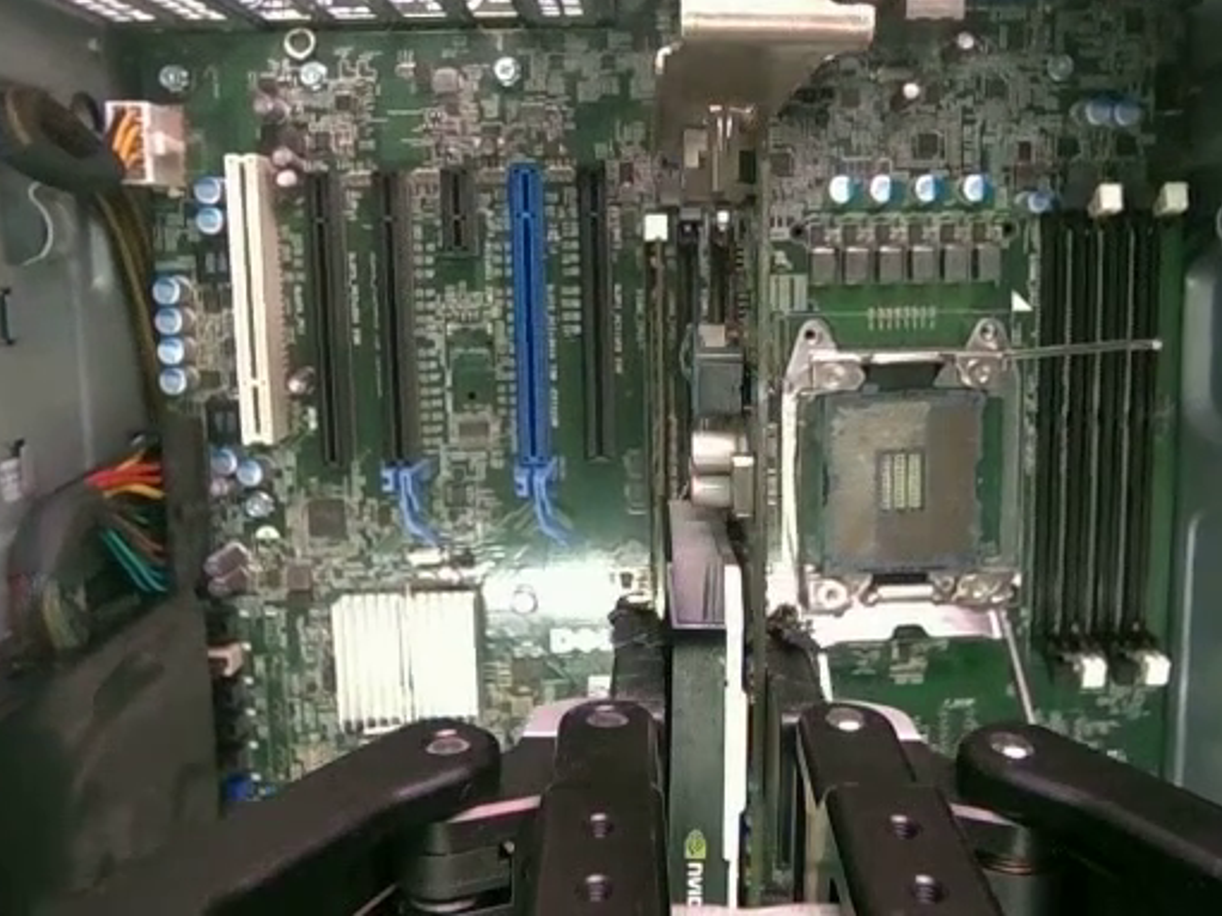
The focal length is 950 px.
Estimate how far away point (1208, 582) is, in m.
0.290
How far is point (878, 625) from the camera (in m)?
0.295
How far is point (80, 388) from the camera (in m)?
0.260
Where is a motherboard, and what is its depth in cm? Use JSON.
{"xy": [457, 319], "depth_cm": 29.1}
